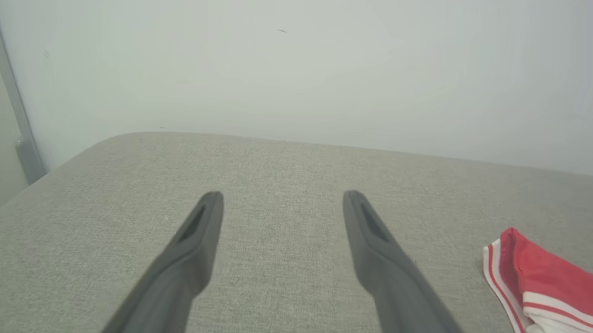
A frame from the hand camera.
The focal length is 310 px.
measured depth of the spot at <444, 196>:
38.2 cm
sensor-to-spot at <7, 307> distance:
21.2 cm
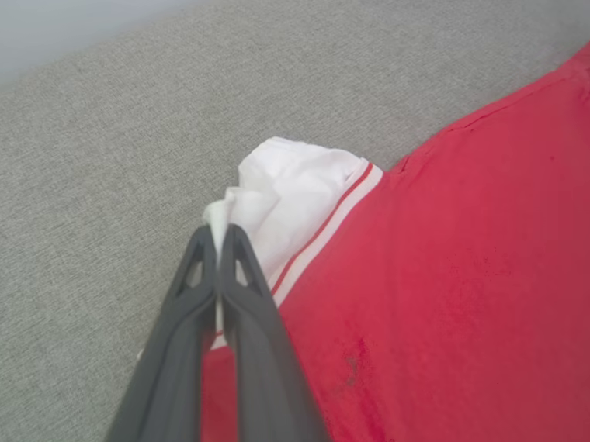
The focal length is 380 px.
measured depth of the spot at <321, 61>:
30.0 cm
sensor-to-spot at <522, 108> distance:
31.1 cm
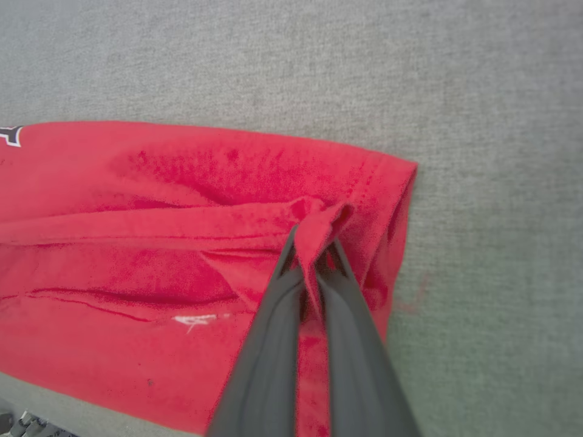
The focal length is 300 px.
measured depth of the spot at <377, 176>:
10.9 cm
sensor-to-spot at <158, 37> distance:
17.0 cm
